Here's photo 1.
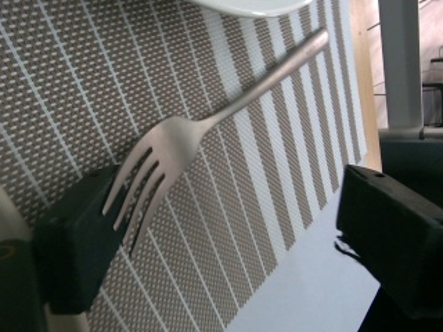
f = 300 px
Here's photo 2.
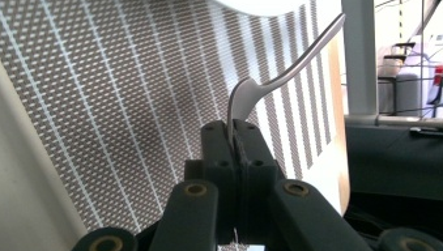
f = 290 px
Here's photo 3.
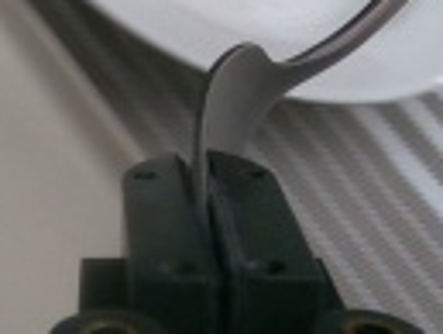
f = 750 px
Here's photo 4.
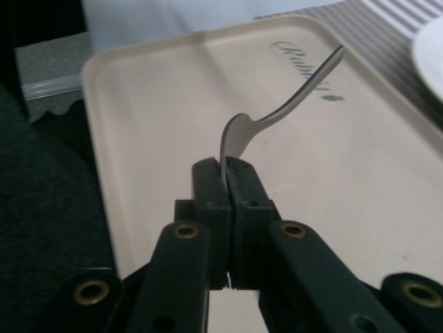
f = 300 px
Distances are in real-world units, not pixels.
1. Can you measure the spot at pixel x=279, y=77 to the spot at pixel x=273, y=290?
263 millimeters.
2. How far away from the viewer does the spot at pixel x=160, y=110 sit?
268 millimeters.
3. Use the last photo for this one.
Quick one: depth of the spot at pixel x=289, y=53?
328 millimeters.
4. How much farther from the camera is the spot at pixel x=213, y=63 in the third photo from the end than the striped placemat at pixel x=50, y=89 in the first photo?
61 millimeters.
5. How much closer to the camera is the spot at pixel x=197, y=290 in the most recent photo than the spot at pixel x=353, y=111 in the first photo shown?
193 millimeters.
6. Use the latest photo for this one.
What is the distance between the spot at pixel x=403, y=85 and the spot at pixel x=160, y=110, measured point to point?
240 millimeters.
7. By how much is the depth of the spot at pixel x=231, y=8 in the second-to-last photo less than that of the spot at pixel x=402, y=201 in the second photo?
1483 millimeters.
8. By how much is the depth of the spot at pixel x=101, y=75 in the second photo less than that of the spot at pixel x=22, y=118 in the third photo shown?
124 millimeters.
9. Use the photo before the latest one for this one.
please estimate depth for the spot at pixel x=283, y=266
83 millimeters.
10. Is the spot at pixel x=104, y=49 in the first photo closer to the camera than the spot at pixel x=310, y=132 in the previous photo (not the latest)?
Yes.
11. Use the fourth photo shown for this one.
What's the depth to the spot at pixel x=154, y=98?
276 millimeters.
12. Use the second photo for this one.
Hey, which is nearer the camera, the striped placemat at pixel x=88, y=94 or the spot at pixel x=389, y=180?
The striped placemat at pixel x=88, y=94.
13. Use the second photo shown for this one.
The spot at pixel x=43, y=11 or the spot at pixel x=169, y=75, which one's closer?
The spot at pixel x=43, y=11.
